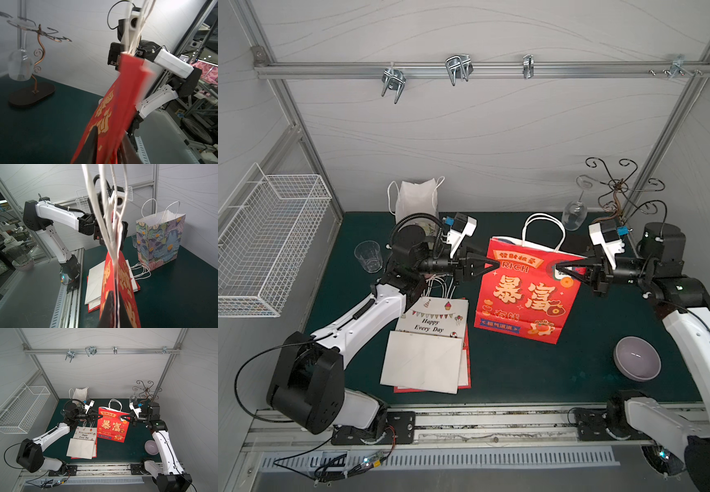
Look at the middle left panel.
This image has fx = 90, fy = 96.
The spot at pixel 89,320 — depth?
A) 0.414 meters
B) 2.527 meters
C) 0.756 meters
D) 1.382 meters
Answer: A)
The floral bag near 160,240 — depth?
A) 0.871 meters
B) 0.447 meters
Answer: B)
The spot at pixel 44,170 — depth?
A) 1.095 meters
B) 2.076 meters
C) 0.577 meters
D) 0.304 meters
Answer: C)
